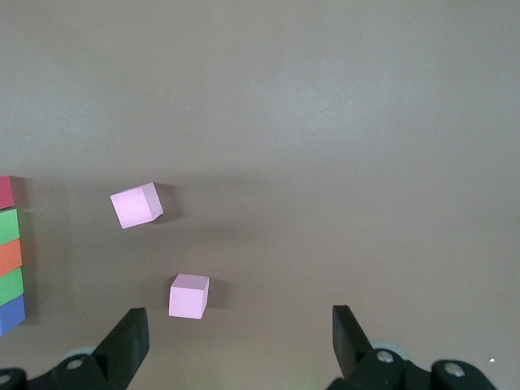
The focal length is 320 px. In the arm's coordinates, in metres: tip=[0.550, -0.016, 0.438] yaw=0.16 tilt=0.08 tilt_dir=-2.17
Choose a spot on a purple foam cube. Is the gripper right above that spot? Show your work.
Purple foam cube: pixel (138, 206)
Going straight down, the gripper lands at: (265, 187)
Offset right in the image: about -0.221 m
Offset up in the image: about -0.022 m
Image right, in the arm's axes = (cos(yaw), sin(yaw)) = (cos(0.16), sin(0.16)) = (0.987, 0.159)
Image up, in the arm's axes = (-sin(yaw), cos(yaw)) = (-0.159, 0.987)
Move = offset right * image right + offset up * image up = -0.221 * (0.987, 0.159) + (-0.022) * (-0.159, 0.987) = (-0.215, -0.057) m
Goal = tip + move = (0.550, -0.016) + (-0.215, -0.057) = (0.335, -0.073) m
Distance to move = sqrt((-0.215)^2 + (-0.057)^2) = 0.222 m
Lined up (within 0.02 m)? 0.222 >= 0.02, so no
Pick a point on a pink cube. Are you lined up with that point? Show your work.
Pink cube: pixel (188, 290)
Going straight down, the gripper lands at: (265, 187)
Offset right in the image: about -0.143 m
Offset up in the image: about -0.182 m
Image right, in the arm's axes = (cos(yaw), sin(yaw)) = (cos(0.16), sin(0.16)) = (0.987, 0.159)
Image up, in the arm's axes = (-sin(yaw), cos(yaw)) = (-0.159, 0.987)
Move = offset right * image right + offset up * image up = -0.143 * (0.987, 0.159) + (-0.182) * (-0.159, 0.987) = (-0.112, -0.202) m
Goal = tip + move = (0.550, -0.016) + (-0.112, -0.202) = (0.438, -0.218) m
Distance to move = sqrt((-0.112)^2 + (-0.202)^2) = 0.231 m
Lined up (within 0.02 m)? 0.231 >= 0.02, so no
